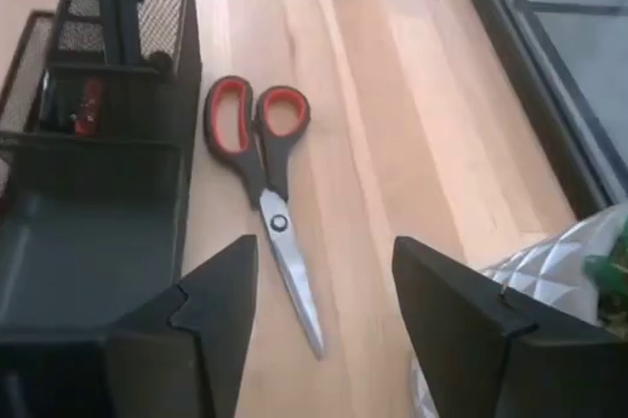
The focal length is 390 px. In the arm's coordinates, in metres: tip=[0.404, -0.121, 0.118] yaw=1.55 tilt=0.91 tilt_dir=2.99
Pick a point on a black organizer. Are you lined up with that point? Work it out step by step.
Black organizer: pixel (83, 212)
Going straight down, the gripper lands at: (270, 347)
Error right in the picture ≈ -0.112 m
Error up in the picture ≈ 0.070 m
Picture right, in the arm's axes = (cos(yaw), sin(yaw)) = (cos(1.55), sin(1.55)) = (0.021, 1.000)
Picture up, in the arm's axes = (-sin(yaw), cos(yaw)) = (-1.000, 0.021)
Move = error right * picture right + error up * picture up = -0.112 * (0.021, 1.000) + 0.070 * (-1.000, 0.021) = (-0.072, -0.111) m
Goal = tip + move = (0.404, -0.121) + (-0.072, -0.111) = (0.332, -0.232) m
Distance to move = sqrt((-0.072)^2 + (-0.111)^2) = 0.132 m
Lined up (within 0.02 m)? 0.132 >= 0.02, so no
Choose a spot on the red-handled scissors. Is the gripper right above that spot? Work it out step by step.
Red-handled scissors: pixel (263, 164)
Going straight down, the gripper lands at: (270, 347)
Error right in the picture ≈ -0.009 m
Error up in the picture ≈ 0.114 m
Picture right, in the arm's axes = (cos(yaw), sin(yaw)) = (cos(1.55), sin(1.55)) = (0.021, 1.000)
Picture up, in the arm's axes = (-sin(yaw), cos(yaw)) = (-1.000, 0.021)
Move = error right * picture right + error up * picture up = -0.009 * (0.021, 1.000) + 0.114 * (-1.000, 0.021) = (-0.114, -0.007) m
Goal = tip + move = (0.404, -0.121) + (-0.114, -0.007) = (0.290, -0.128) m
Distance to move = sqrt((-0.114)^2 + (-0.007)^2) = 0.114 m
Lined up (within 0.02 m)? 0.114 >= 0.02, so no
